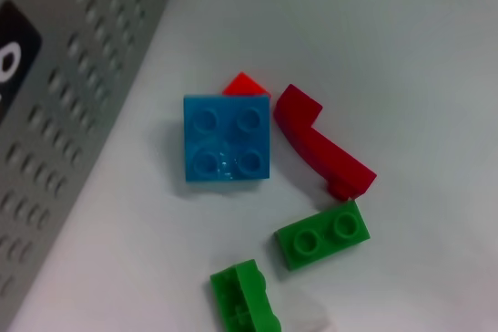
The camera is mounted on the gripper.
Measured side to side, is the blue block located at (227, 129) larger than 76 millimetres?
No.
Find the distance between the blue block located at (227, 129) and the camera. Answer in a sentence.
It's roughly 198 millimetres from the lens.
distance camera the dark red block located at (350, 179)
Answer in a sentence.
I'd say 202 millimetres.
